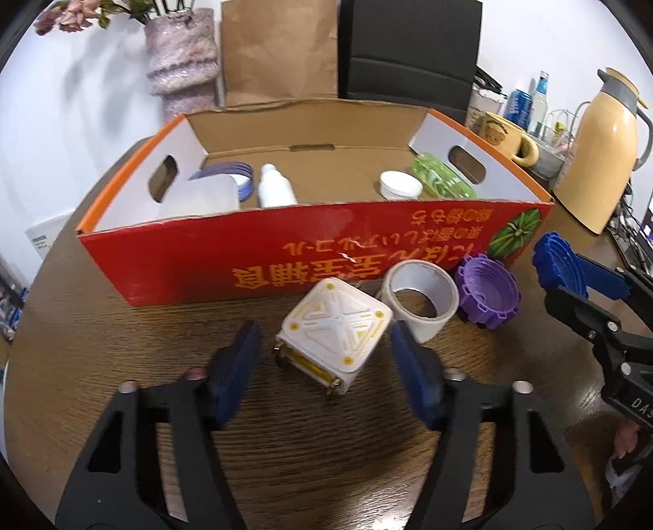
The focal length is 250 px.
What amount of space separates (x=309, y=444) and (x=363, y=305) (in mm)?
74

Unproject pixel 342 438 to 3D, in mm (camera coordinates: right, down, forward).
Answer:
(9, 86, 97)

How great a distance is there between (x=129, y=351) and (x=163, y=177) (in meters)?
0.15

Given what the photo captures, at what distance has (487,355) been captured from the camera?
127mm

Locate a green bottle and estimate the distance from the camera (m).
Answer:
[443, 175], 0.221 m

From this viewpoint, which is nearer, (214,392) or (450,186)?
(214,392)

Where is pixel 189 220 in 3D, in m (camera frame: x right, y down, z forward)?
(-0.057, -0.016, 0.093)

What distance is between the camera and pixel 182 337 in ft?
0.42

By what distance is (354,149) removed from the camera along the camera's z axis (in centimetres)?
30.8

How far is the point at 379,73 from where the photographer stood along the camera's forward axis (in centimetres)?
32.5

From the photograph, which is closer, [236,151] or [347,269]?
[347,269]

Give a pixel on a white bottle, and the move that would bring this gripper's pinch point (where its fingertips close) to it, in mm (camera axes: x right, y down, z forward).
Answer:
(276, 186), offset (-38, -92, 59)

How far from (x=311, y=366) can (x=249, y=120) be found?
0.914 feet

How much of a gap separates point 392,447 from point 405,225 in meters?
0.11

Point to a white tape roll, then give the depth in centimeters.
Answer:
(420, 300), 15.5 centimeters

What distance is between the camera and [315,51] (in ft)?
1.04

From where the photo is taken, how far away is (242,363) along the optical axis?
0.09 meters

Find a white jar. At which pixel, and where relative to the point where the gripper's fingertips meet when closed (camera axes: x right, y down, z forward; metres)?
[400,186], offset (0.070, -0.102, 0.088)

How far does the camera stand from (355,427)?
0.334 feet

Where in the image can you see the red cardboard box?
(196, 253)

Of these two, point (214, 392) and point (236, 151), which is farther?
point (236, 151)

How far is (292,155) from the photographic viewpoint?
287 millimetres

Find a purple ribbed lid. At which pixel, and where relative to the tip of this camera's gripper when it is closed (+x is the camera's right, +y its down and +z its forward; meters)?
(488, 292), offset (0.117, -0.011, 0.020)
